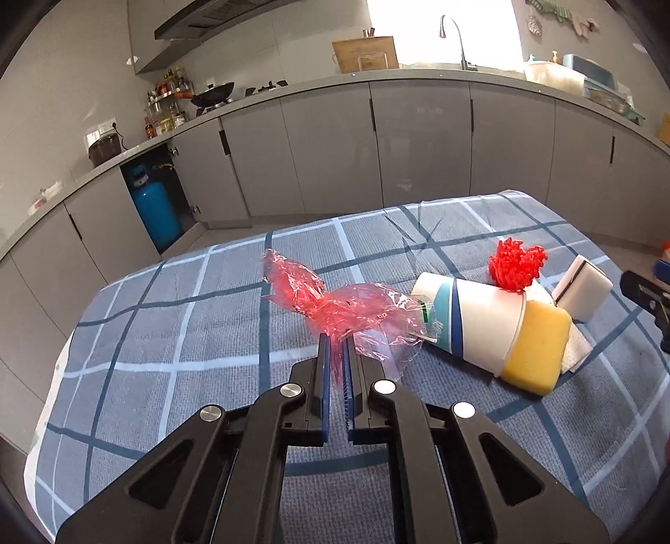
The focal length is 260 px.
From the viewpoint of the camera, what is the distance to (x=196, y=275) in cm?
34.5

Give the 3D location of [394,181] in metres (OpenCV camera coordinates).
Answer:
(0.292, -0.436, 1.135)

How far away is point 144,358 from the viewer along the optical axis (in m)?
0.231

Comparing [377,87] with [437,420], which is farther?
[377,87]

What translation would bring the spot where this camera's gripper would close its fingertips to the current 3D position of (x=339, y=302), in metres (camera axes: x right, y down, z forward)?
(0.005, -0.020, 0.008)

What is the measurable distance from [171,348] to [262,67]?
1902 millimetres

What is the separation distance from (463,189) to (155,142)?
1737 millimetres

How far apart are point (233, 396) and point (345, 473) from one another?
0.113m

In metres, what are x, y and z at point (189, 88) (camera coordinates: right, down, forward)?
(-1.176, -1.538, 1.481)

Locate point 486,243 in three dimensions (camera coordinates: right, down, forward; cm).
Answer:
(19.9, -4.0, 29.1)

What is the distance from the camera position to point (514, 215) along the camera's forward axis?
33.5cm

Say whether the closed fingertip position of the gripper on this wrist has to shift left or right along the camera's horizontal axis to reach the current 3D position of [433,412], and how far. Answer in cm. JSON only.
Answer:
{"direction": "right", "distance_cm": 3.2}

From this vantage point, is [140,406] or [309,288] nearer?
[309,288]

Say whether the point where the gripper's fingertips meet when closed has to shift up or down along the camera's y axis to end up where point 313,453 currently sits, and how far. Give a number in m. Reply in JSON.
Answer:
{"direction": "down", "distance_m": 0.090}

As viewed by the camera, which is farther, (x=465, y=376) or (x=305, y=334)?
(x=305, y=334)

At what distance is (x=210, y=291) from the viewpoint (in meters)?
0.309

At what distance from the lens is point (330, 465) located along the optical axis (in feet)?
0.460

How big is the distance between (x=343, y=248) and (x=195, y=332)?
0.206m

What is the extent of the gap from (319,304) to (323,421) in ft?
0.266

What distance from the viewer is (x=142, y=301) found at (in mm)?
314

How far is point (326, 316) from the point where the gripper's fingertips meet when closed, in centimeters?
1.4

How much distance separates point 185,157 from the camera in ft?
4.388

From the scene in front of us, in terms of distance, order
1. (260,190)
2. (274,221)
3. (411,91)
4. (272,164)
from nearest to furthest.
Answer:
1. (411,91)
2. (272,164)
3. (260,190)
4. (274,221)

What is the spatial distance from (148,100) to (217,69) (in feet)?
2.126

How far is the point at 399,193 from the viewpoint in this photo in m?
1.167

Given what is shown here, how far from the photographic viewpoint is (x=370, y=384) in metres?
0.080

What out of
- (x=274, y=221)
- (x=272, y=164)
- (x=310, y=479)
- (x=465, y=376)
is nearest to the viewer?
(x=310, y=479)
